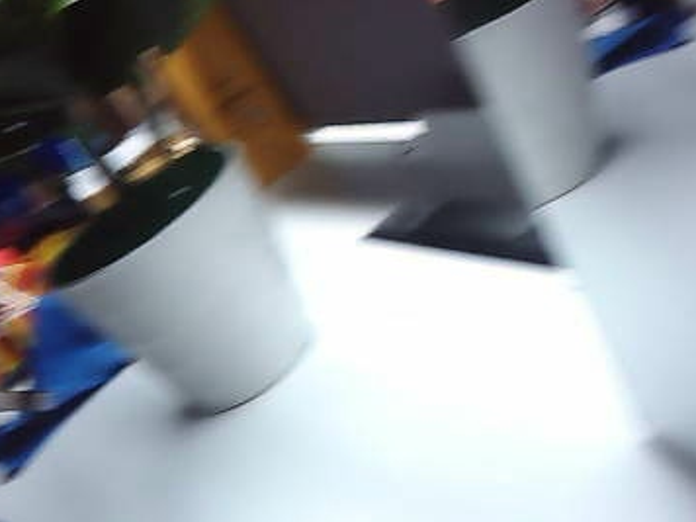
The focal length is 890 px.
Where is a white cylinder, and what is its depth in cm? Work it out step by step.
Position in the image: (526, 65)
Endpoints: (511, 13), (586, 176)
Size in pixels = sqrt((586 - 511)^2 + (176 - 13)^2) = 179 px
True size ≈ 12.4 cm
Depth = focal length * true size / size in pixels = 890 * 12.4 / 179 = 61.7 cm
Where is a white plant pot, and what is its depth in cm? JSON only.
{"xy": [196, 296], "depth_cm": 53.5}
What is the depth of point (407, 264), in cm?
66.0
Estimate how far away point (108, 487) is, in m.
0.635
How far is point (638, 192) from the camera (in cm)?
56.7
